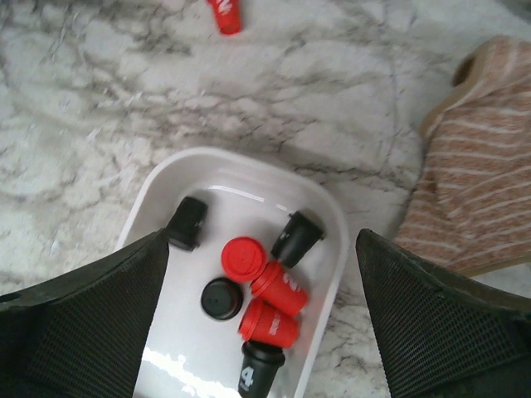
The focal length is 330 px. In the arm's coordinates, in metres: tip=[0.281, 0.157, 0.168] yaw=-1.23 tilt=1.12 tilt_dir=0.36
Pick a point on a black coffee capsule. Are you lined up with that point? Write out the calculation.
Black coffee capsule: at (301, 232)
Where the gripper would land, going straight down: (266, 257)
Offset right in the picture ≈ 0.028 m
Offset up in the picture ≈ 0.021 m
Picture right, in the arm's axes = (cos(yaw), sin(yaw)) = (cos(-1.23), sin(-1.23)) = (0.334, -0.942)
Picture up, in the arm's axes = (-sin(yaw), cos(yaw)) = (0.942, 0.334)
Move = offset right × picture right + offset up × picture up = 0.028 × (0.334, -0.942) + 0.021 × (0.942, 0.334) = (0.029, -0.019) m
Target = tip + move = (0.281, 0.157) + (0.029, -0.019) = (0.310, 0.138) m
Length of the move = √(0.029² + (-0.019)²) = 0.035 m
Lined up (within 0.02 m)? 0.035 ≥ 0.02, so no
